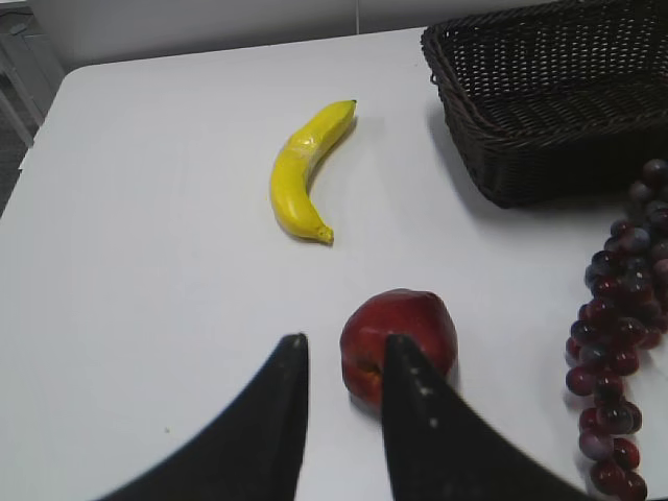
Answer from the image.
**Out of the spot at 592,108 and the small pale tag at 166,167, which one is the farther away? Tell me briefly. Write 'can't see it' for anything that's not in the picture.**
can't see it

**Guess how far the smooth dark maroon fruit at 405,312 is from the lens. Tell me briefly. Write 'can't see it' for anything that's not in the picture.**
That's 307 millimetres.

**How far are the spot at 448,43 and the spot at 148,317 from each other? Tell me briefly.**
Just about 355 millimetres.

**Quick one: depth of the banana? Tell me briefly. Write 'can't see it' for anything that's not in the picture.**
That's 449 millimetres.

